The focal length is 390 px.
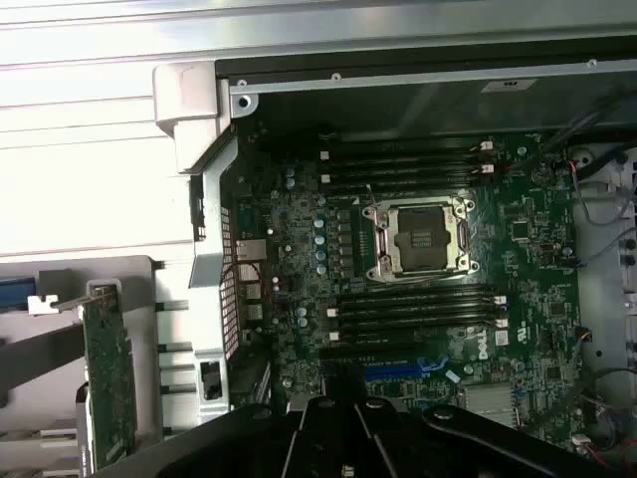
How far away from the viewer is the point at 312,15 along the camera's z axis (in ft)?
1.21

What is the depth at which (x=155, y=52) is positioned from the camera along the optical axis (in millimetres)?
370

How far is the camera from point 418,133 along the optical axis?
34.9 centimetres

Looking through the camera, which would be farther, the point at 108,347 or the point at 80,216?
the point at 80,216

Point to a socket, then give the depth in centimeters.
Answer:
[407,159], 35.6 centimeters

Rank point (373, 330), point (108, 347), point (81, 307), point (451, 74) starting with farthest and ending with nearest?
1. point (373, 330)
2. point (108, 347)
3. point (81, 307)
4. point (451, 74)

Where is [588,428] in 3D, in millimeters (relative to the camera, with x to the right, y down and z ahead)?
(250, 170, 357)

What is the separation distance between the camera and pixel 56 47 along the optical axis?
0.37 m

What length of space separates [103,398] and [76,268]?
130 millimetres

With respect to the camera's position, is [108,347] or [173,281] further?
[173,281]

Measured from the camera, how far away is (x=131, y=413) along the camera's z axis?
344mm

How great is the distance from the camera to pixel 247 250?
0.33 meters

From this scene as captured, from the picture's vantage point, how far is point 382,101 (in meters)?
0.26

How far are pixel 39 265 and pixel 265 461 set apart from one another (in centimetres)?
36.9

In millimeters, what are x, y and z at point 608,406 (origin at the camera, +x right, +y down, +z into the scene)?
(265, 148, 353)

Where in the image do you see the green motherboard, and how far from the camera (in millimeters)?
[298,259], 355 millimeters

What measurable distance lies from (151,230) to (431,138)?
10.77 inches

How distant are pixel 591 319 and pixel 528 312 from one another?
0.06 meters

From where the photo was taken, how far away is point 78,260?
0.36 meters
